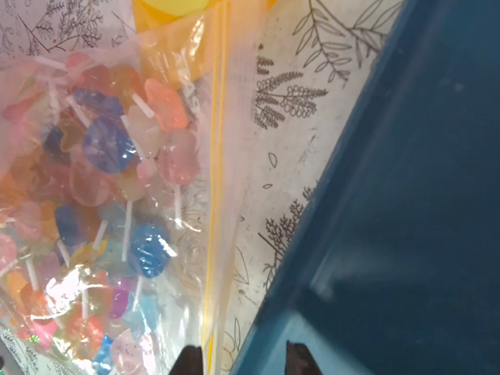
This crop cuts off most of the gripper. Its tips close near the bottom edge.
For this frame, decide whether the end effector is aligned with the blue tray at (485, 288) to within 3 cm. (yes/no) no
For this frame, decide whether the end effector is aligned with the ziploc bag at (110, 136) to within 3 cm. (yes/no) no
If we only count the gripper's forward direction, how far is the ziploc bag at (110, 136) from the fingertips? about 6.9 cm
